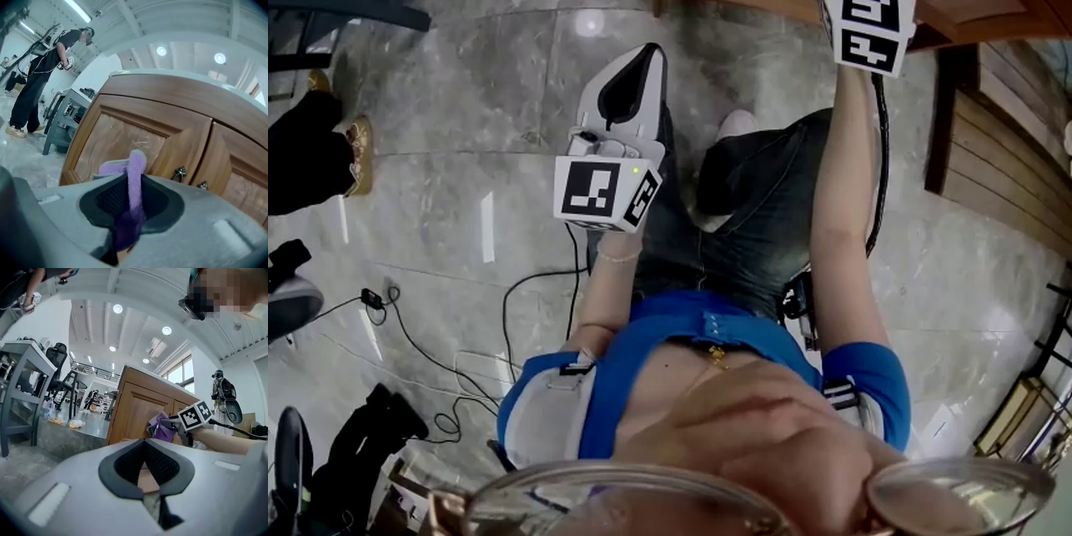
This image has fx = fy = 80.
Input: What distance is the point at (x=123, y=327) from the camera at (m)?
Output: Maybe 4.04 m.
Input: What distance is the cabinet seen at (x=134, y=409) from the camera at (m)?
Output: Maybe 0.34 m.
Input: What distance is the point at (x=104, y=362) from the camera at (m)?
Output: Maybe 6.71 m.
Input: What distance is the cloth seen at (x=161, y=426) from the camera at (m)?
Output: Maybe 0.33 m.
Input: What distance is the point at (x=146, y=418) from the camera at (m)?
Output: Maybe 0.35 m.
Input: What distance is the point at (x=182, y=350) from the camera at (m)?
Output: Maybe 4.05 m.
Input: Need depth of the point at (x=130, y=347) from the camera. [m]
Output: The point at (x=130, y=347) sits about 5.62 m away.
Input: Checking: how far is the point at (x=111, y=336) from my camera right now (m)?
Output: 4.84 m, roughly.
